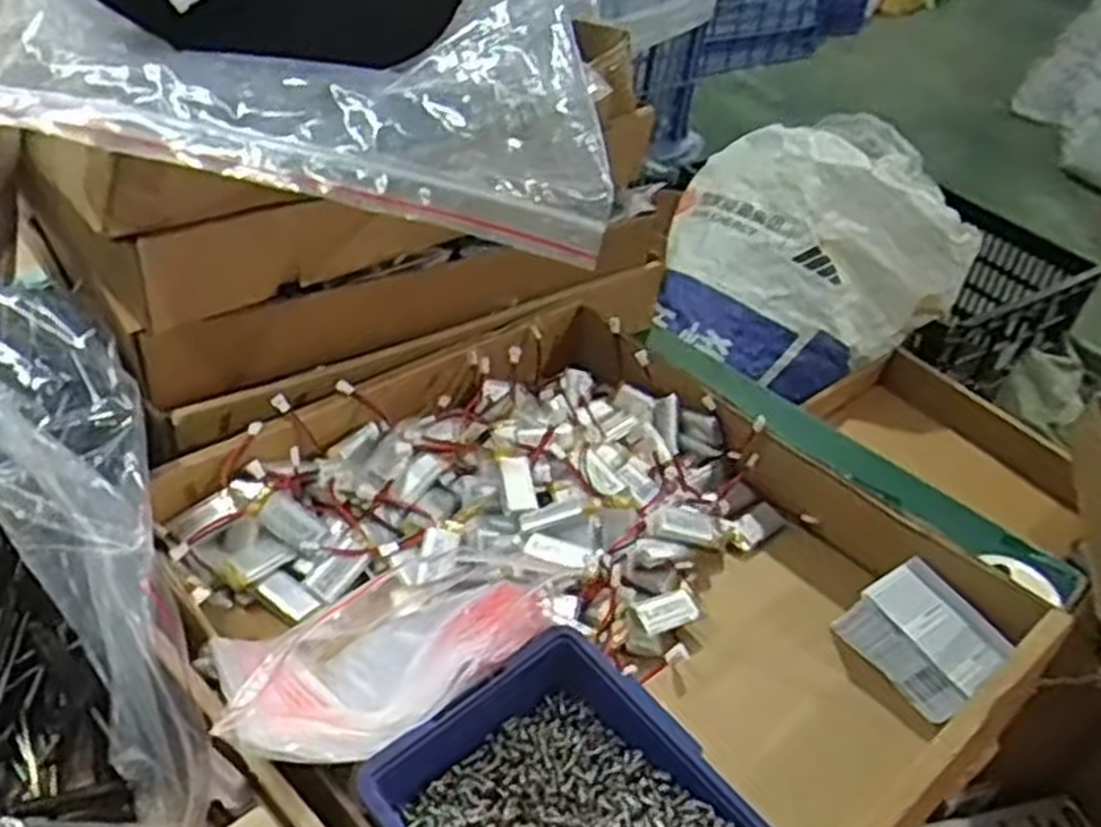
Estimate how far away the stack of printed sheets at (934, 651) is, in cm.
51.9
